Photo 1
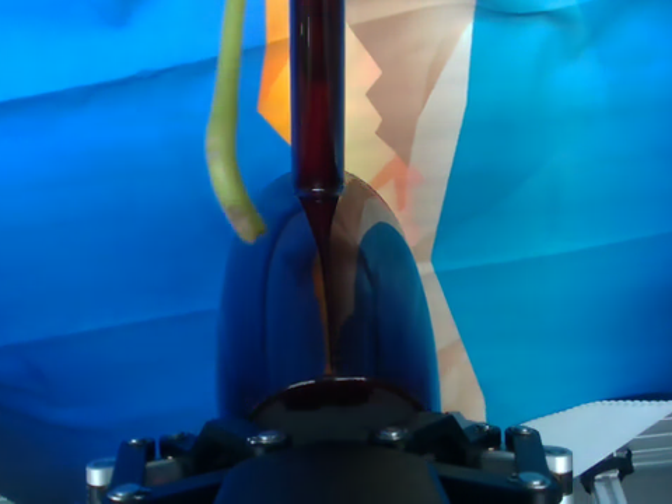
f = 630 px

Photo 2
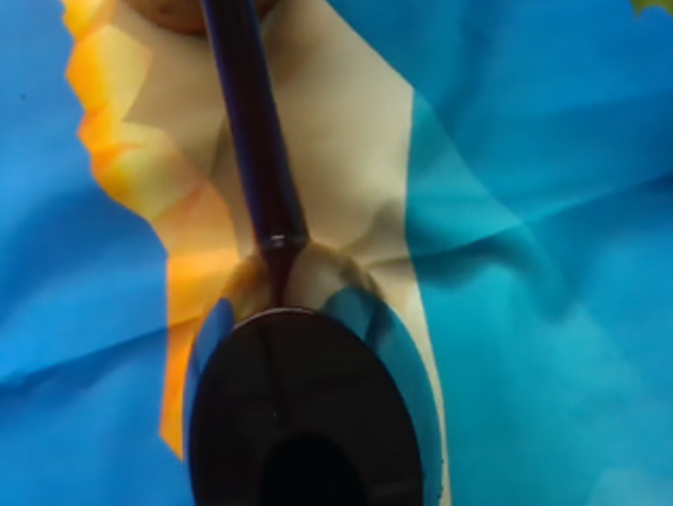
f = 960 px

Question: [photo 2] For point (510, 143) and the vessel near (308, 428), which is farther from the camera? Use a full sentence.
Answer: Checking point (510, 143) against the vessel near (308, 428), the farther from the camera turns out to be point (510, 143).

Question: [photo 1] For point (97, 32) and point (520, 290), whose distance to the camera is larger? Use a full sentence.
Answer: Depth comparison of point (97, 32) and point (520, 290): the farther is point (520, 290).

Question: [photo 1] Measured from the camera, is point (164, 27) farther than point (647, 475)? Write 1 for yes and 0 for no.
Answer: 0

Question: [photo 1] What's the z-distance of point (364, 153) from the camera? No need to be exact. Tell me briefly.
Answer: Point (364, 153) sits 42 cm from the camera.

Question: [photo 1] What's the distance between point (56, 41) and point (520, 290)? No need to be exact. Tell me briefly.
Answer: Straight-line distance, point (56, 41) to point (520, 290): 40 cm.

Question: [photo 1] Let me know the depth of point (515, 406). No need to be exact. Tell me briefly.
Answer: Point (515, 406) lies at roughly 70 cm from the camera.

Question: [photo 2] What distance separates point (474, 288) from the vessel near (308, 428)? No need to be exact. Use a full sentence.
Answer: In the real scene, point (474, 288) and the vessel near (308, 428) are separated by 17 cm, point to point.

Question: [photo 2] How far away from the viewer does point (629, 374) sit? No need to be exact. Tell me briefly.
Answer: The picture puts point (629, 374) at a depth of 44 cm.

